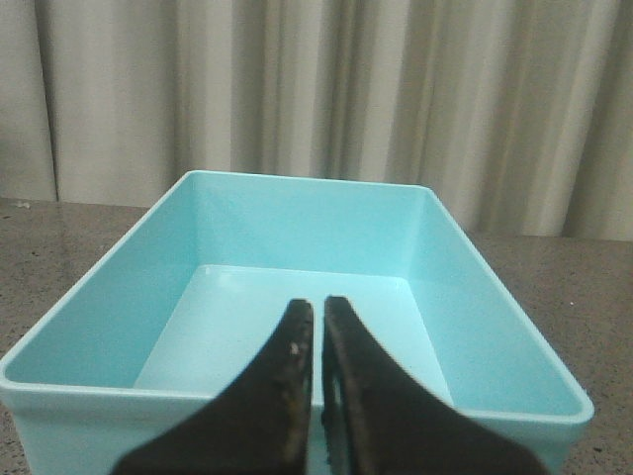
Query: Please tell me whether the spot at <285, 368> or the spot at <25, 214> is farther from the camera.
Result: The spot at <25, 214>.
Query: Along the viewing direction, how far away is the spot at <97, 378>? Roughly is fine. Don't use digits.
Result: Two hundred seventy-four millimetres.
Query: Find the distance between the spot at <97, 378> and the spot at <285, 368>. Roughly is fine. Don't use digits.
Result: Two hundred thirty-seven millimetres.
